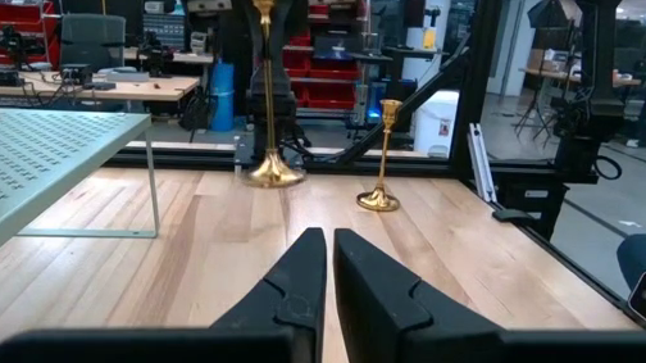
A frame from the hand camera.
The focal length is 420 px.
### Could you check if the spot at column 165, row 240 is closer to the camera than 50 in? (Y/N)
Y

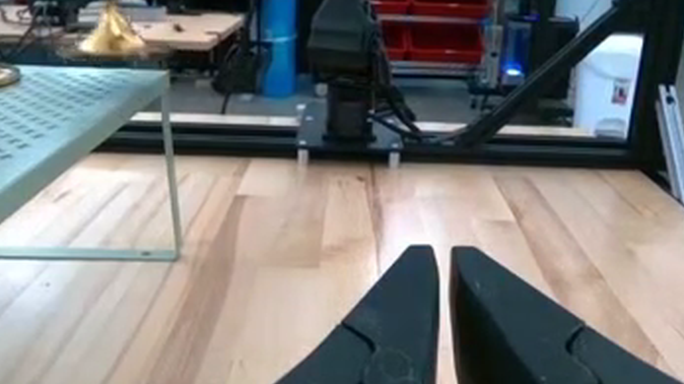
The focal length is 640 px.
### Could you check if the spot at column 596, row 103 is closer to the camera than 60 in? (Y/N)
N

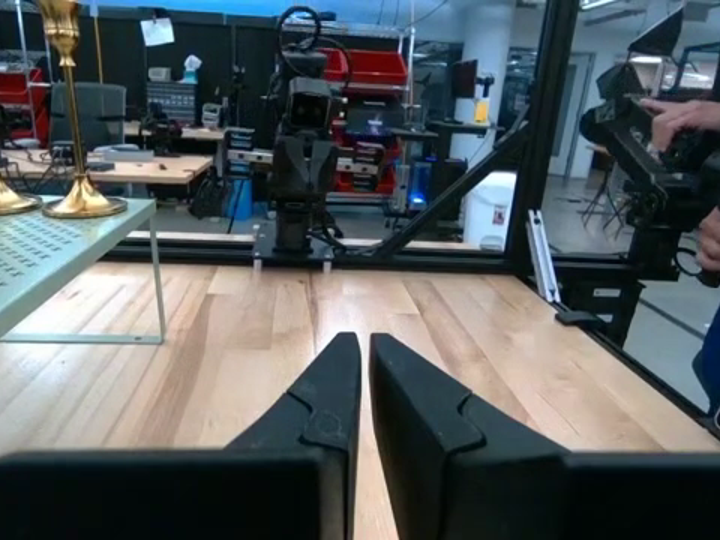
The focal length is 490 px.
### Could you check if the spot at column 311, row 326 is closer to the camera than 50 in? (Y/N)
Y

